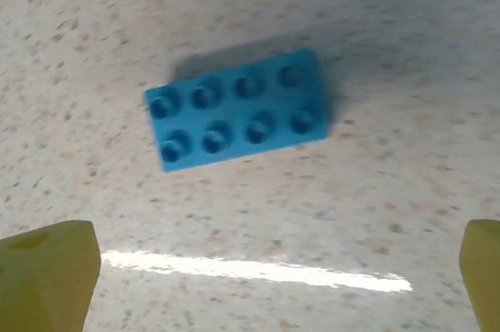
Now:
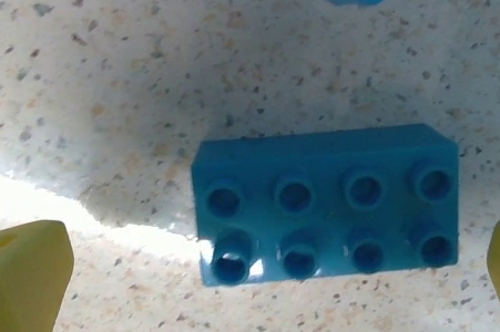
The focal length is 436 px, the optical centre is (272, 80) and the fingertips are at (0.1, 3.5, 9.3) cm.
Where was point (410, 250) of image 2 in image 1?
[287, 126]
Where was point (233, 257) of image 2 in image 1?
[173, 147]
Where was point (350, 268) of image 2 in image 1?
[249, 144]
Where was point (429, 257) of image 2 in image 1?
[300, 129]
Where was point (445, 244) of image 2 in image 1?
[310, 116]
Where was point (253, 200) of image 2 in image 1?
[178, 107]
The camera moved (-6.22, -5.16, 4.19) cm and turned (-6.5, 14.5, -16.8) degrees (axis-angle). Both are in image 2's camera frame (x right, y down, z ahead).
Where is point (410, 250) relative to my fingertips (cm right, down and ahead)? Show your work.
Match in image 1: (287, 126)
Lens distortion: small
With the camera's turn undone = (287, 126) rotated by (6.5, -14.5, 16.8) degrees = (170, 63)
Shift in x = 170 − 410 = -240 px
Pixels from centre = 170 − 272 = -102 px
Depth = (focal length × move right − pixels from centre × move ahead) / shift = (436 × (-6.22) − (-102) × 4.19) / (-240) = (-2711.92 − (-427.38)) / (-240) = -2284.54 / (-240) = 9.5 cm
Right of the camera = (x − centre x) × depth / focal length = (410 − 272) × 9.5 / 436 = 3.0 cm
Down from the camera = (y − centre y) × depth / focal length = (250 − 80) × 9.5 / 436 = 3.7 cm
From the fingertips = (right, down, depth) − fingertips = (3.0, 3.7, 9.5) − (0.1, 3.5, 9.3) = (2.9, 0.2, 0.2) cm
Between the fingers? maybe
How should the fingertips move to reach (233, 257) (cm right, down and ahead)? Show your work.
Match in image 1: (173, 147)
Lens distortion: small
With the camera's turn undone = (173, 147) rotated by (6.5, -14.5, 16.8) degrees = (40, 50)
Shift in y = 50 − 257 = -207 px
Pixels from centre = 50 − 80 = -30 px
Depth = (focal length × move down − pixels from centre × move ahead) / shift = (436 × (-5.16) − (-30) × 4.19) / (-207) = (-2249.76 − (-125.7)) / (-207) = -2124.06 / (-207) = 10.3 cm
Right of the camera = (x − centre x) × depth / focal length = (233 − 272) × 10.3 / 436 = -0.9 cm
Down from the camera = (y − centre y) × depth / focal length = (257 − 80) × 10.3 / 436 = 4.2 cm
From the fingertips = (right, down, depth) − fingertips = (-0.9, 4.2, 10.3) − (0.1, 3.5, 9.3) = (-1.0, 0.7, 1.0) cm
Between the fingers? maybe
